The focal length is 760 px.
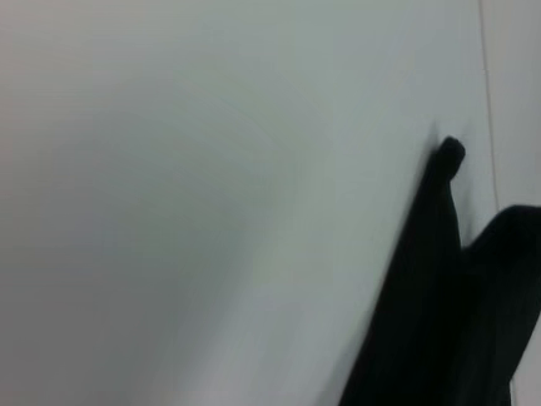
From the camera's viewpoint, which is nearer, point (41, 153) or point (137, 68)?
point (41, 153)

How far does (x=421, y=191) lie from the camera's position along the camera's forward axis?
0.296m

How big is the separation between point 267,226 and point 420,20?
0.144 metres

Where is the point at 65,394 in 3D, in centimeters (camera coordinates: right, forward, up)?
(-3.1, 11.6, -2.9)

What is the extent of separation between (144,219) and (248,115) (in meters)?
0.044

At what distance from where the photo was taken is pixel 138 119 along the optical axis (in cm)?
13.0

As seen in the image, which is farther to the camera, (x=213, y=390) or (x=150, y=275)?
(x=213, y=390)

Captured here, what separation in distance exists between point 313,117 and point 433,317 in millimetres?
111

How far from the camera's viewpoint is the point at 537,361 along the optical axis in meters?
0.618

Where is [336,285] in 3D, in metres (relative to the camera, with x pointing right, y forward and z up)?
(0.019, 0.221, -0.024)

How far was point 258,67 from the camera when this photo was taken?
17.1 centimetres

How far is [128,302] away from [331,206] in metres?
0.096

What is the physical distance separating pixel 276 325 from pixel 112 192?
7.3 cm

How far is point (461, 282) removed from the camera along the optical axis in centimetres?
29.0

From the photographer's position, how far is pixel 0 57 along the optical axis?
0.102m

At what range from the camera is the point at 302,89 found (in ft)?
0.635

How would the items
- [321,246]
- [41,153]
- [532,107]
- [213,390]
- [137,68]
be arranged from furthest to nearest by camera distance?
[532,107] > [321,246] > [213,390] > [137,68] > [41,153]

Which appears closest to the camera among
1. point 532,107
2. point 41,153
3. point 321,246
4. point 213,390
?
point 41,153

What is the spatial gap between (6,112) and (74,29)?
0.064 feet

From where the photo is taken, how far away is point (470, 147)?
37.6 cm

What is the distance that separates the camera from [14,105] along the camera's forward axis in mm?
104

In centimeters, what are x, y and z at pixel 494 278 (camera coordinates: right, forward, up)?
(8.7, 30.3, -3.0)

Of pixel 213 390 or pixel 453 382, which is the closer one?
pixel 213 390
